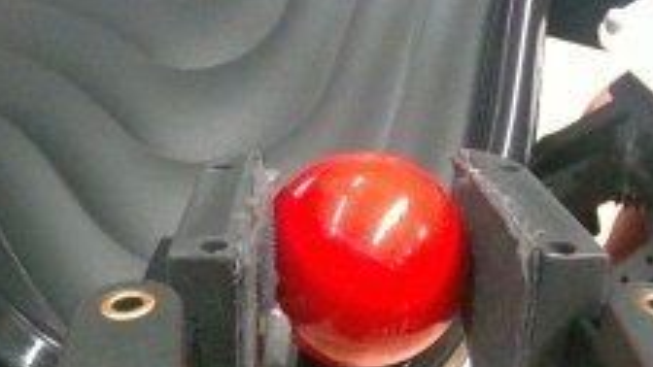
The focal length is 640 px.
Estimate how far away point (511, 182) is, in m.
0.096
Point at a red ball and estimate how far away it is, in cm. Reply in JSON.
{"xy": [368, 263], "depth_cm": 9.0}
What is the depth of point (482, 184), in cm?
9.6
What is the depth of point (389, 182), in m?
0.097
